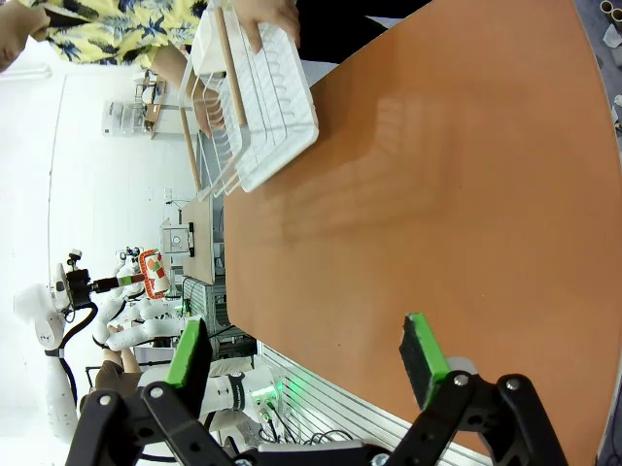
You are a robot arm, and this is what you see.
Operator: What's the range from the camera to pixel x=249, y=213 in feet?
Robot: 3.4
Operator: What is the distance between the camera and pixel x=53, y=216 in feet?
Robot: 10.7
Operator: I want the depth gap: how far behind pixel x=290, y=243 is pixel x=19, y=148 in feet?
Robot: 7.4
